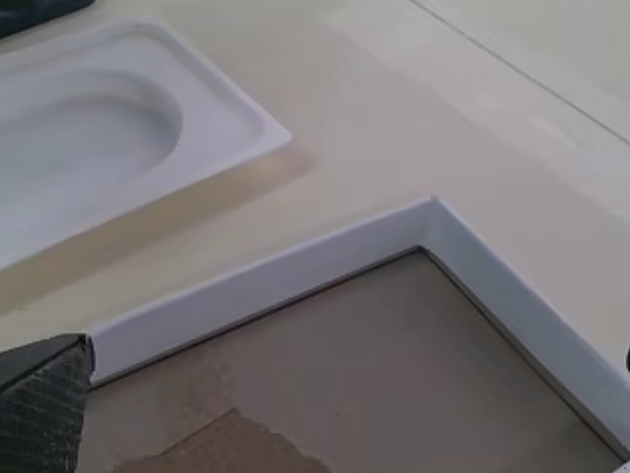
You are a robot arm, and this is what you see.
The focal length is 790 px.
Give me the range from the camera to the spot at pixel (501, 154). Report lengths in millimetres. roughly 278 mm
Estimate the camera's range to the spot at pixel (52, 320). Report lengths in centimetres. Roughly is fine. roughly 21 cm
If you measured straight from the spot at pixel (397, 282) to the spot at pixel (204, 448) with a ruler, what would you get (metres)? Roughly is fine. roughly 0.08 m
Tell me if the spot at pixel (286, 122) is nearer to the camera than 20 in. yes
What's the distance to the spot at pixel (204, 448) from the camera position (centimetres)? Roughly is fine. roughly 19 cm
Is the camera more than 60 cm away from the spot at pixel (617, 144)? no
